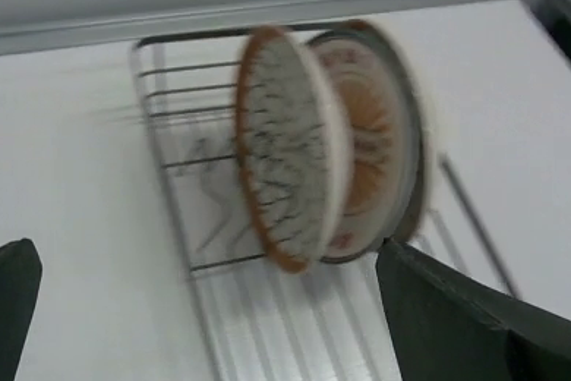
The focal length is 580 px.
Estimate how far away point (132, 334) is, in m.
0.48
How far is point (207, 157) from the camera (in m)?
0.58
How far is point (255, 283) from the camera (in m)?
0.52
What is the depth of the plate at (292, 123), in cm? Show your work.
True span: about 18.4 cm
Edge pixels: (289, 34), (300, 271)
Apparent span = sqrt((300 - 289)^2 + (271 - 34)^2) = 237 px
Depth = focal length * true span / apparent span = 580 * 18.4 / 237 = 45.0 cm
